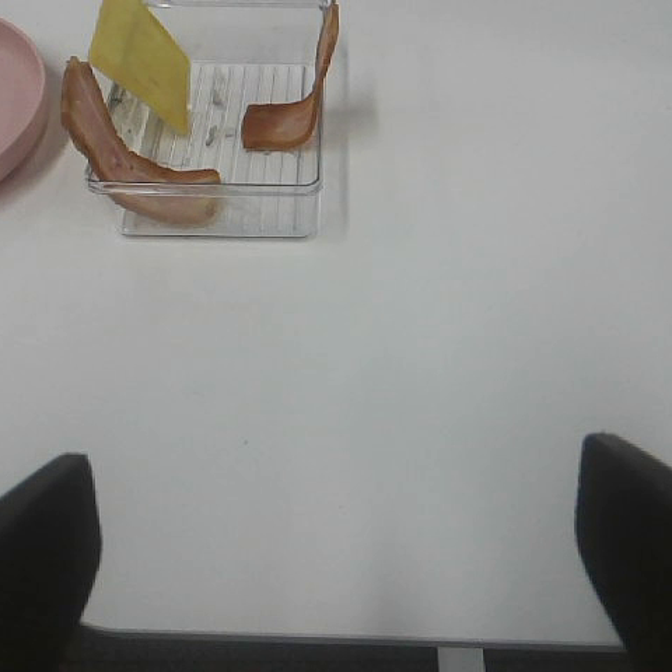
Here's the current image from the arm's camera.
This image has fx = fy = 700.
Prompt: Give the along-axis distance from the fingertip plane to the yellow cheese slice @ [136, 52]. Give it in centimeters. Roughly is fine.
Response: roughly 38 cm

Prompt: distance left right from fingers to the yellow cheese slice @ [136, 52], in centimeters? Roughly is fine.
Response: 11 cm left

